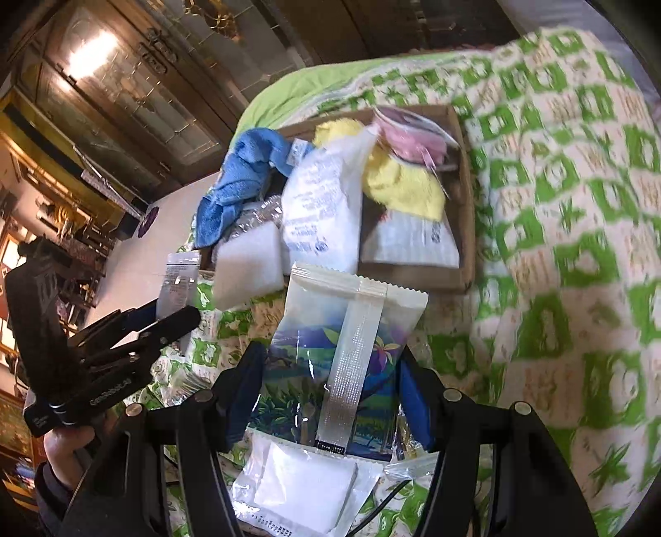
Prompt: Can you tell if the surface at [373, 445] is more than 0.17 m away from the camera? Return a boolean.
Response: false

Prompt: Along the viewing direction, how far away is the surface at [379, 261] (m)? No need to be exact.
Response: 0.19

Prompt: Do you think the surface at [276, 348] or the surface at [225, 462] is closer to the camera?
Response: surface at [276, 348]

